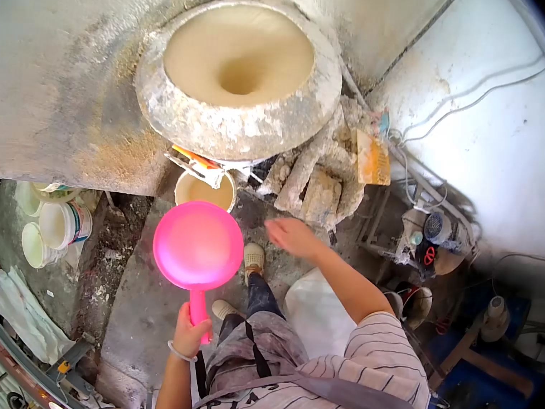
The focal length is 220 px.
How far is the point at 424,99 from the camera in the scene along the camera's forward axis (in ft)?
1.71

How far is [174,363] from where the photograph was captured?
0.30 m

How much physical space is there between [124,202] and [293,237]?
1.17m

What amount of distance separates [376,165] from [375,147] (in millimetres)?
59

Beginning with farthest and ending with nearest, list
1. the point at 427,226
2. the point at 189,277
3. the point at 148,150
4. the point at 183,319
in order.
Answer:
the point at 427,226
the point at 148,150
the point at 189,277
the point at 183,319

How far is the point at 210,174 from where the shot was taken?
2.618 ft

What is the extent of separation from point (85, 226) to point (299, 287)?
1.26 m

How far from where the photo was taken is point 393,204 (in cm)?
114.3

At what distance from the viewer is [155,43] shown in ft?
1.30

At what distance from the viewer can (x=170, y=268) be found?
419mm

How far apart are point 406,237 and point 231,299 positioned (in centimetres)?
98.9

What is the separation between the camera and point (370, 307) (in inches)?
13.83

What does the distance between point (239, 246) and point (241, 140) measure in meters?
0.22

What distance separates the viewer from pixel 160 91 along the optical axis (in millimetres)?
382

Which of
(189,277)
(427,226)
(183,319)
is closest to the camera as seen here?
(183,319)

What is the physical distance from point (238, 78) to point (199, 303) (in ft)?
1.82

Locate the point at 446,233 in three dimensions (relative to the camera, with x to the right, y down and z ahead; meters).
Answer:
(0.809, 0.132, 0.778)

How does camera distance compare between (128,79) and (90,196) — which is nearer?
(128,79)

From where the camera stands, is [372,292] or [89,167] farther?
[89,167]

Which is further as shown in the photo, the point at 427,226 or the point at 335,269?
the point at 427,226

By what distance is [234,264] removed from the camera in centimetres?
44.9

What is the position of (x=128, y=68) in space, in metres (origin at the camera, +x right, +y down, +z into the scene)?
(-0.377, -0.369, 0.411)

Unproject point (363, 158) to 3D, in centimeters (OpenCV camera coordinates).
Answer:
(25.3, -12.6, 56.5)
